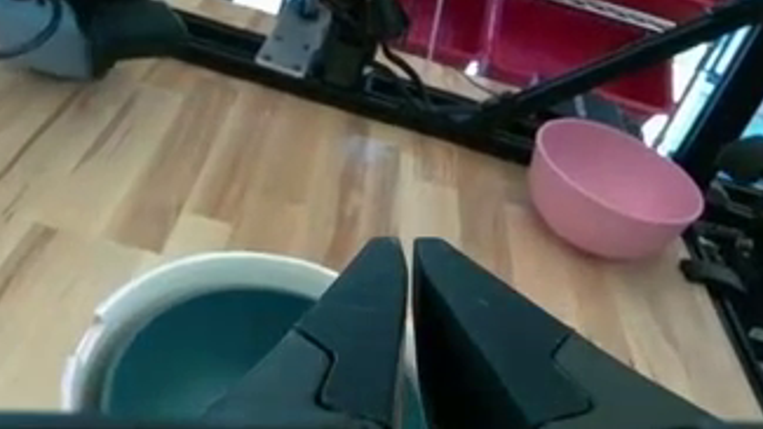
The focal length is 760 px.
Query: Scanning the photo from its right edge to its left, does the centre come before or after the pink bowl located at (609, 223)?
a) after b) before
Result: a
Query: Turning the picture 90 degrees clockwise into portrait, which half would hold the pink bowl located at (609, 223), the bottom or top?
a) top b) bottom
Result: b
Query: Suppose the image were accidentally flipped left-to-right. On which side of centre would the grey-blue bowl located at (181, 359) then be, right or left?
a) left b) right
Result: b
